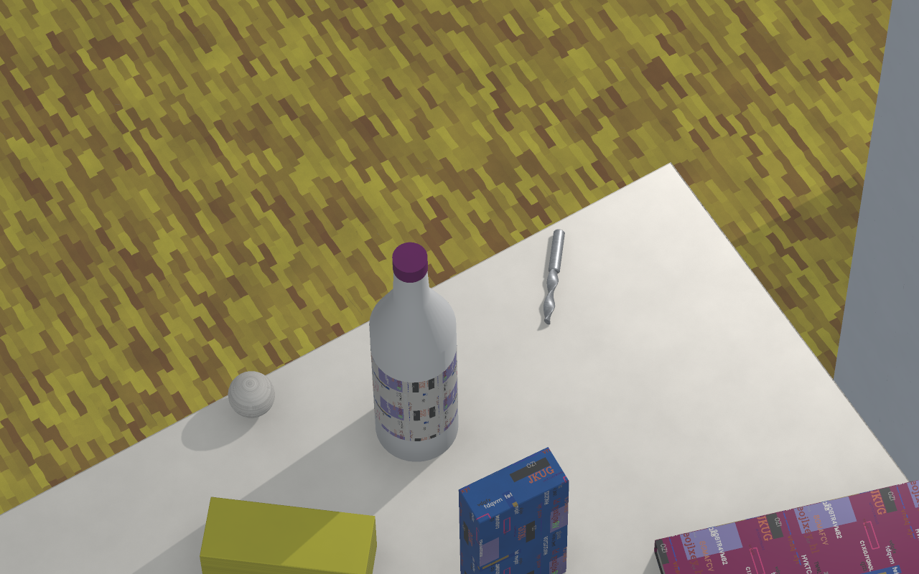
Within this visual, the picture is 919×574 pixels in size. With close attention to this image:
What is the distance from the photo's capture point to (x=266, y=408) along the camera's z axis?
347.1 cm

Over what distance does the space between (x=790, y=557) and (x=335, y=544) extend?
0.405 m

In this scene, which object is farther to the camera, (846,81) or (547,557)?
(846,81)

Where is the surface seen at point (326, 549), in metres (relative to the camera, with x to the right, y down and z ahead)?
(-0.117, 0.231, 3.357)

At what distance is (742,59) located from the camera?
4.599 metres

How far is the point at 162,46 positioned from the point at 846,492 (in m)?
1.447

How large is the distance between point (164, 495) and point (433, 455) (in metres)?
0.246

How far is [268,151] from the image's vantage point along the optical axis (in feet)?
14.897

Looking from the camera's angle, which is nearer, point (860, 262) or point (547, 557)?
point (547, 557)

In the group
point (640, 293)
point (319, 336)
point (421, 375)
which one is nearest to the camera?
point (421, 375)

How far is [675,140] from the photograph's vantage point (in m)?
4.542

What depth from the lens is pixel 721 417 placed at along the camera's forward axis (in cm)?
348.8

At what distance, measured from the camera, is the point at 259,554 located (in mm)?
3356

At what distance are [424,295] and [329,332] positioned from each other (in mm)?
1159

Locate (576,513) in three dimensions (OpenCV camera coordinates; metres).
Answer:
(0.106, 0.204, 3.440)

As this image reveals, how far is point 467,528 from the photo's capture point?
328.9cm

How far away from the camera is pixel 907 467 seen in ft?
13.813

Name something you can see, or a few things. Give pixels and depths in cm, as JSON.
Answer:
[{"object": "box", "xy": [516, 519], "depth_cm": 326.8}, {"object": "bottle", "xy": [414, 362], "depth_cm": 330.8}]
